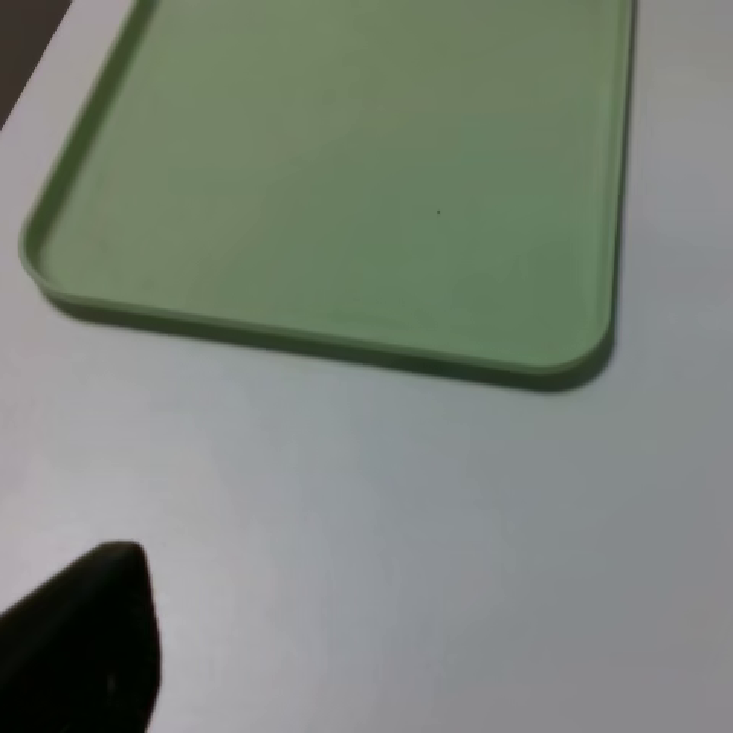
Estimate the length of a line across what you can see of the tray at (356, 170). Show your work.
True span: about 27.0 cm
Edge pixels: (61, 156), (620, 196)
Span in the image = sqrt((620 - 61)^2 + (196 - 156)^2) = 560 px
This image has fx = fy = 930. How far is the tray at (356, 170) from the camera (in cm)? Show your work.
Distance from the camera = focal length * true span / span in the image = 930 * 27.0 / 560 = 44.8 cm
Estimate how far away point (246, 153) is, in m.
0.461
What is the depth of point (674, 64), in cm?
51.8
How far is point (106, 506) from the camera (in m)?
0.362
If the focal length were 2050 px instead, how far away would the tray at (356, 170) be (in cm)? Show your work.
Distance from the camera = focal length * true span / span in the image = 2050 * 27.0 / 560 = 98.8 cm
